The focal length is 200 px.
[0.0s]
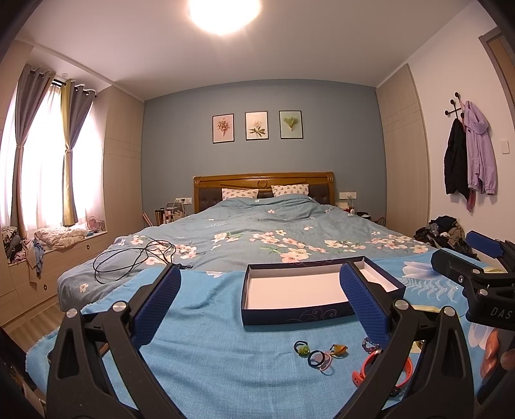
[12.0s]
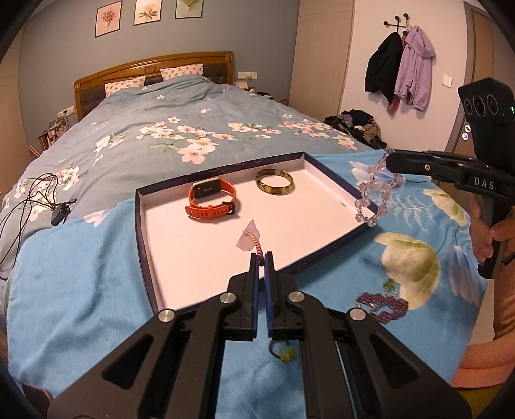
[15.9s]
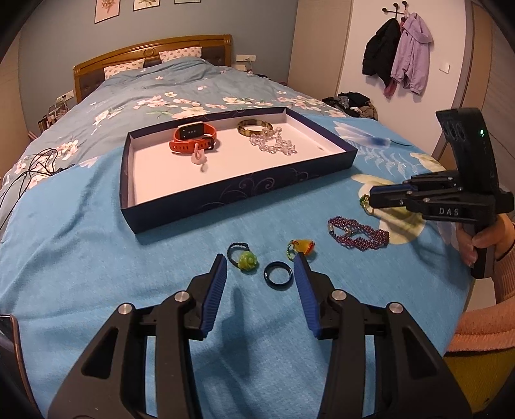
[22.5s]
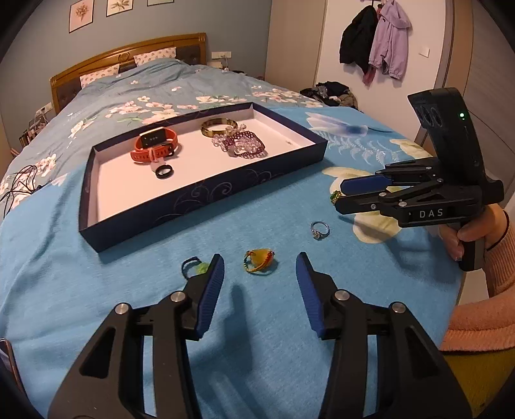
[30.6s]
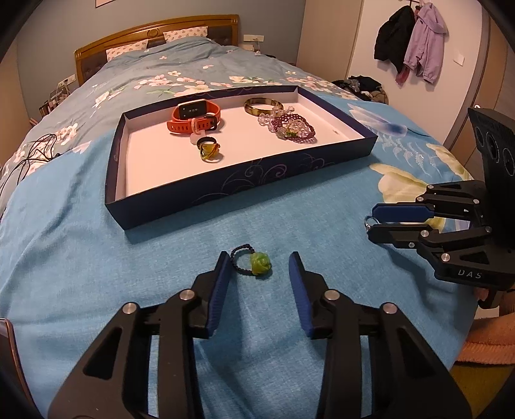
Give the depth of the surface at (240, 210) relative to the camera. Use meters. 0.16 meters
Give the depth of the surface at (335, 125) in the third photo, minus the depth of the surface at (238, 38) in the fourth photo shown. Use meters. -1.34 meters
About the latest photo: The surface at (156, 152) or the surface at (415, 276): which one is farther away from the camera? The surface at (156, 152)
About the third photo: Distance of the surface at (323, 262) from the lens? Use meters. 0.16 meters
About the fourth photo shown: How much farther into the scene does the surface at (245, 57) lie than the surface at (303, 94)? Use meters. 0.38 meters
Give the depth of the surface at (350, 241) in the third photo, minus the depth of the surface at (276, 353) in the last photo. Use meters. 0.08 meters
